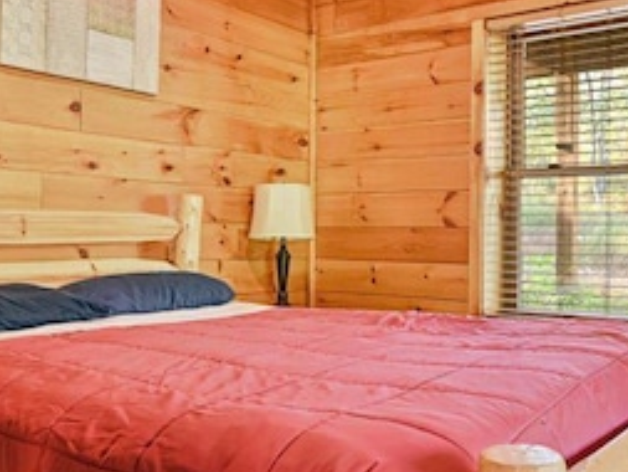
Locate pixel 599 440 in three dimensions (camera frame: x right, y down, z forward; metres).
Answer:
(0.56, 0.40, 1.47)

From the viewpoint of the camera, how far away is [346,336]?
212cm

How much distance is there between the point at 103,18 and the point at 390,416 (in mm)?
2388

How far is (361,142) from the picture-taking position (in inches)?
155

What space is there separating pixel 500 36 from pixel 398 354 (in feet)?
7.26

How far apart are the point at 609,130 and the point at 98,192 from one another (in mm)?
2160

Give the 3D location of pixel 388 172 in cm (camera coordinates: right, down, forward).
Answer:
(38, -32, 382)

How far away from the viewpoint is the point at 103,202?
123 inches

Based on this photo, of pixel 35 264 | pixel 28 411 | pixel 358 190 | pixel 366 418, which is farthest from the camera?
pixel 358 190

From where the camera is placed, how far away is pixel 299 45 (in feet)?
13.3

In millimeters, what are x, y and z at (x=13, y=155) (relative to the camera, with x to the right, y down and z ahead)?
(-1093, -297, 2834)

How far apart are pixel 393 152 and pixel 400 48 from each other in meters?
0.52

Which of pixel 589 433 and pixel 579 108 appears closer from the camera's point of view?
pixel 589 433

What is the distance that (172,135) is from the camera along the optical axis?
133 inches

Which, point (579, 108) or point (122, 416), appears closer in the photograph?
point (122, 416)

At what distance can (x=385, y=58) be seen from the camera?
12.6 ft

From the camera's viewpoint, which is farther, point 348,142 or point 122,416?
point 348,142

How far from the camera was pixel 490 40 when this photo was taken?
3526 mm

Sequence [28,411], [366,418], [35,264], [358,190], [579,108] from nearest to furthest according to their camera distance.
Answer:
[366,418] < [28,411] < [35,264] < [579,108] < [358,190]

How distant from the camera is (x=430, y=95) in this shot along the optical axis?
3.67 m

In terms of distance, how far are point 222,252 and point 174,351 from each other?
1785mm

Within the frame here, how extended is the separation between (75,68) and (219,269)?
1.14 m

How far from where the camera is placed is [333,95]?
404cm
